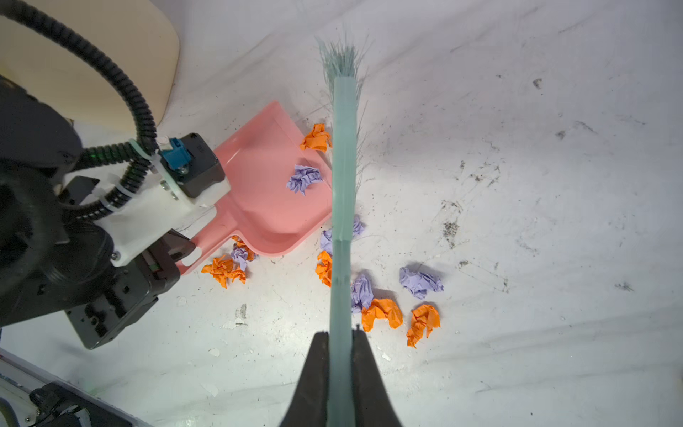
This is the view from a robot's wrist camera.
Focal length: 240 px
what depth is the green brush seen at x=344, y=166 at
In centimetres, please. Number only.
9.5
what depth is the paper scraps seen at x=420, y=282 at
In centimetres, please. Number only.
25.3
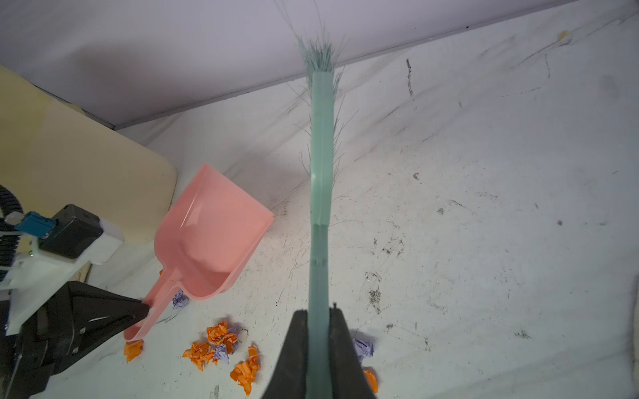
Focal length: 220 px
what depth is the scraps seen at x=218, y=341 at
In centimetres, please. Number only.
34.4
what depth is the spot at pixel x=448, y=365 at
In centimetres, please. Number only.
25.6
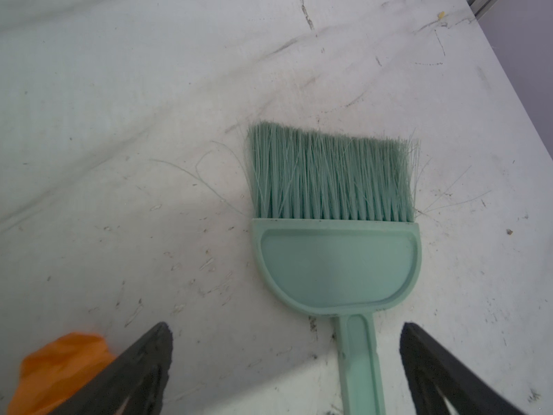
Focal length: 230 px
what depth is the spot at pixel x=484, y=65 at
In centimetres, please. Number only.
27.6
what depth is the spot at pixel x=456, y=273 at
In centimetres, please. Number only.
17.2
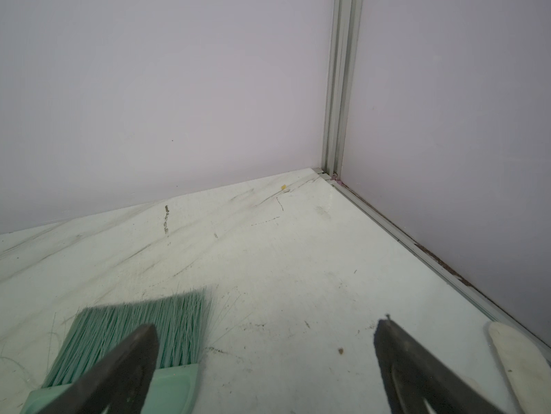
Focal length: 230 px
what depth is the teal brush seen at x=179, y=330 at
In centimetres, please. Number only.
20.6
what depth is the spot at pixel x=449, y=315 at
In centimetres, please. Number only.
22.3
